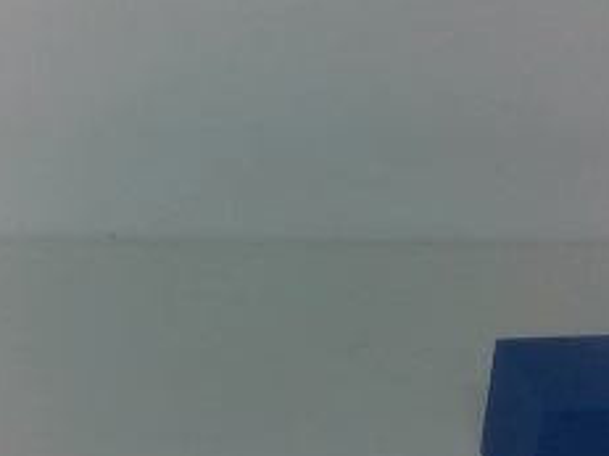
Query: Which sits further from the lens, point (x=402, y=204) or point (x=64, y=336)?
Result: point (x=402, y=204)
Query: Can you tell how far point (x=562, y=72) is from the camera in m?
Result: 0.627m.
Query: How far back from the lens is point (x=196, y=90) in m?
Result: I'd say 0.612m.
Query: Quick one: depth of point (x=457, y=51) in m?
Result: I'd estimate 0.617m.
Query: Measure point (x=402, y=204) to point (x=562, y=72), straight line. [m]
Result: Best guess: 0.106m.
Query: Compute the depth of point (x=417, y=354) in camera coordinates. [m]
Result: About 0.545m.
